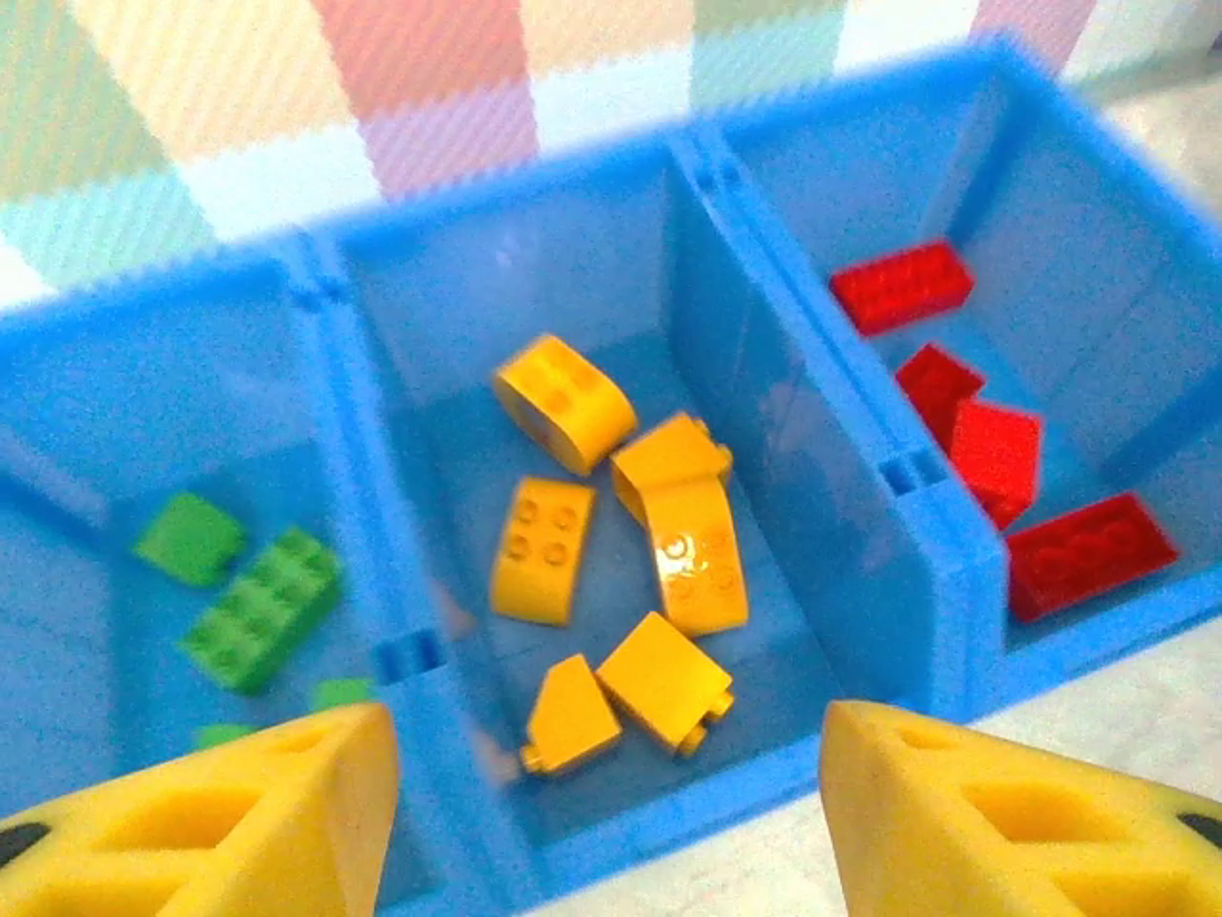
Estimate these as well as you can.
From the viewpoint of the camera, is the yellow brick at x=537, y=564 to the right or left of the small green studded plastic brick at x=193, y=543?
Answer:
Right
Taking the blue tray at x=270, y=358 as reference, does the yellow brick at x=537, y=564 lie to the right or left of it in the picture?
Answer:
Right
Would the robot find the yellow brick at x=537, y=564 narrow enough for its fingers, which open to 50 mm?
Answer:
Yes
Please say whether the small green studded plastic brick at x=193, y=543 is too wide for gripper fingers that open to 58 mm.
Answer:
No
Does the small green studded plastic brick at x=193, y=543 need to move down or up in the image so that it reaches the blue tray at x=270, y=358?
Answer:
Up
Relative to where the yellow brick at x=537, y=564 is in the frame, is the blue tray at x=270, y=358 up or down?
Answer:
Up
